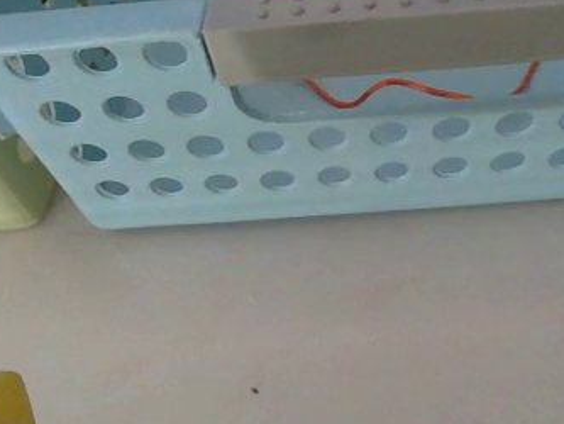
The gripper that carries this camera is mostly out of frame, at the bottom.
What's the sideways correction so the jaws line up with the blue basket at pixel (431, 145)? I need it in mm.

17 to the right

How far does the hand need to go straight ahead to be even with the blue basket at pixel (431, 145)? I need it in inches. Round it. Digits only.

3

